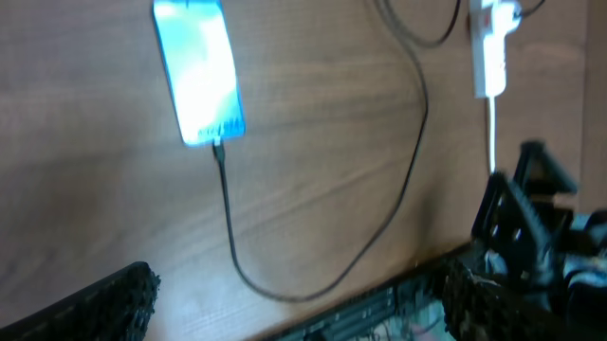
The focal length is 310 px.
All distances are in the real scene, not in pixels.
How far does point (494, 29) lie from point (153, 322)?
0.670 m

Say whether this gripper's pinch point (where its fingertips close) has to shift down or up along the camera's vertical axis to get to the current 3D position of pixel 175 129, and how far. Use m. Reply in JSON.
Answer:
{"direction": "up", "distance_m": 0.082}

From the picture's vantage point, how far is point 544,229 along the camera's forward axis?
32.2cm

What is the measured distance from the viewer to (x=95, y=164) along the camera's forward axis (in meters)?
0.327

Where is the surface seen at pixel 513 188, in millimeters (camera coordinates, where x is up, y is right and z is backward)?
(-18, 216, -315)

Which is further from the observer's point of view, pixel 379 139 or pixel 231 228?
pixel 379 139

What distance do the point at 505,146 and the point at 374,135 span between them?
1.152 ft

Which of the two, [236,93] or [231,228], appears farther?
[231,228]

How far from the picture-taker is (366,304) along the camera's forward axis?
50.0 cm

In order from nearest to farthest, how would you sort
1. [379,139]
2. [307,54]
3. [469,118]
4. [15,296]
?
[15,296]
[307,54]
[379,139]
[469,118]

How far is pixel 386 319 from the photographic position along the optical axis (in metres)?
0.523

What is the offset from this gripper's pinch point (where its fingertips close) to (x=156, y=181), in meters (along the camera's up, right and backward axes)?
(0.022, -0.171, -0.261)

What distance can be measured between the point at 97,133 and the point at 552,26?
2.898 feet

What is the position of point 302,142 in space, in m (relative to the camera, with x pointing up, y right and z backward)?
(0.040, -0.004, -0.433)

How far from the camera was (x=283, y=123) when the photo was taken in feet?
1.367

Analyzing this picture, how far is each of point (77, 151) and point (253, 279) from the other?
0.263m

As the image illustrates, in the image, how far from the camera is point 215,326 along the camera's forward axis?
1.350 feet

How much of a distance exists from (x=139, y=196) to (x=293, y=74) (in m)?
0.244

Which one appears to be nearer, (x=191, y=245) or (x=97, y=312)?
(x=97, y=312)

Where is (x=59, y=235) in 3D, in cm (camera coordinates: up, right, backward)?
(-6.8, -25.9, -32.1)

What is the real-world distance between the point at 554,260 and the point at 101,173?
0.504 m

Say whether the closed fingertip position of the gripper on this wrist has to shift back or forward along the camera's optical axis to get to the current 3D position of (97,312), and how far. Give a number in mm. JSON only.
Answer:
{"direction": "back", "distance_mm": 25}

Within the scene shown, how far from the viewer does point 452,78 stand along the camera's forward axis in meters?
0.551

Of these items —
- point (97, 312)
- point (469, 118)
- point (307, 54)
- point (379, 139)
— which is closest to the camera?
point (97, 312)

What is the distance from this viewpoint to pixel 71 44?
0.306 meters

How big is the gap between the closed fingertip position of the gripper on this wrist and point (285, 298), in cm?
39.1

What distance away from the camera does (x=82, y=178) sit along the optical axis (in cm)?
32.4
